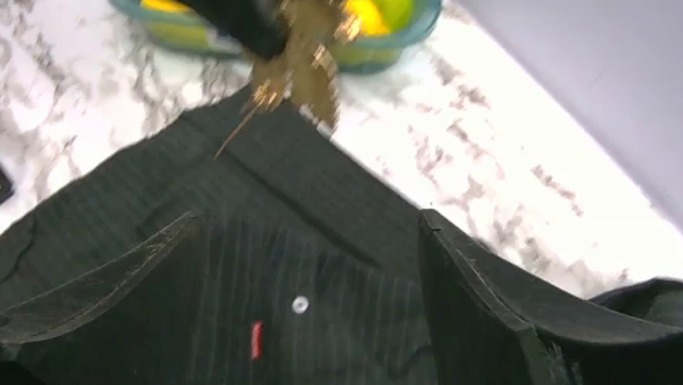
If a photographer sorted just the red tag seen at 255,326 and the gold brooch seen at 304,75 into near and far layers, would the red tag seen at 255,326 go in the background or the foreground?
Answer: The background
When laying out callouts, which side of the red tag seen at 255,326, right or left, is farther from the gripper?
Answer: Left
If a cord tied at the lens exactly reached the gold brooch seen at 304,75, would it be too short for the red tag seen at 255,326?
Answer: Yes
